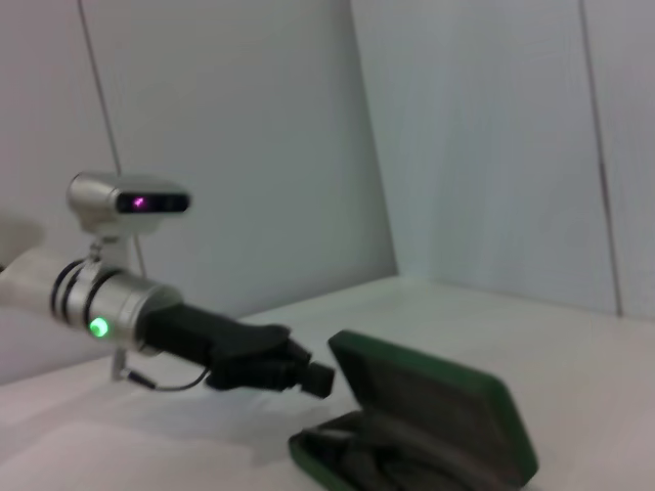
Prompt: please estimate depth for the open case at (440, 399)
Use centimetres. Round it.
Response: ~37 cm

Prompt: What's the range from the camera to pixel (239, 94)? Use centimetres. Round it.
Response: ~85 cm

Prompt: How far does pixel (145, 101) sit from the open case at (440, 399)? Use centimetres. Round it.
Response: ~59 cm

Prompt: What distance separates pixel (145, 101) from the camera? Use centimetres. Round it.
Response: ~79 cm

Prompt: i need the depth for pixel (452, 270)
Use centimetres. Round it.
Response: ~86 cm

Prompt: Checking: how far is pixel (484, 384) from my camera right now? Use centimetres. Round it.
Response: ~34 cm

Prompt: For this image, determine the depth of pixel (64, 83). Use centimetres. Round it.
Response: ~75 cm

